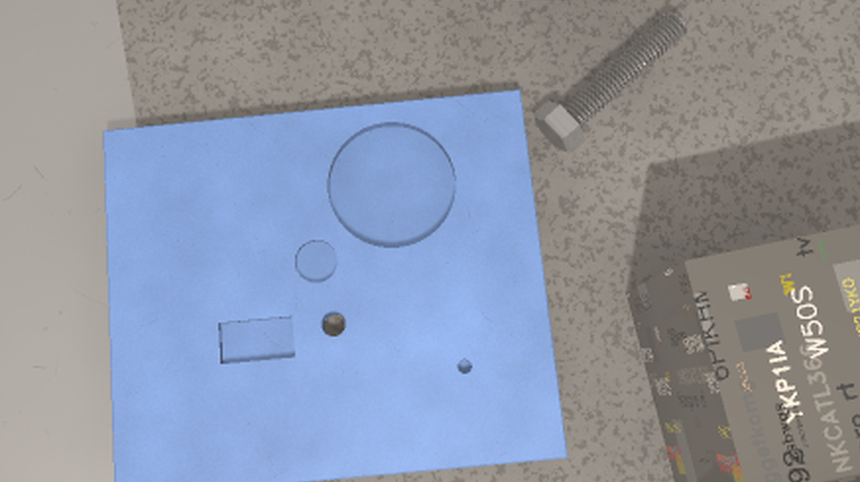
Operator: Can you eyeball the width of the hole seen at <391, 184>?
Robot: 5.0 centimetres.
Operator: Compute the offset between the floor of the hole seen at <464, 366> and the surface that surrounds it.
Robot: 0.7 centimetres.
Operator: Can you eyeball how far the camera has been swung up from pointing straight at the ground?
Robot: 8 degrees.
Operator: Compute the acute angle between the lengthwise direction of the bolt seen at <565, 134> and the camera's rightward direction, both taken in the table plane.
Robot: 42 degrees.
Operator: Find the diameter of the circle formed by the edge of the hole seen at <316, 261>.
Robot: 1.6 centimetres.
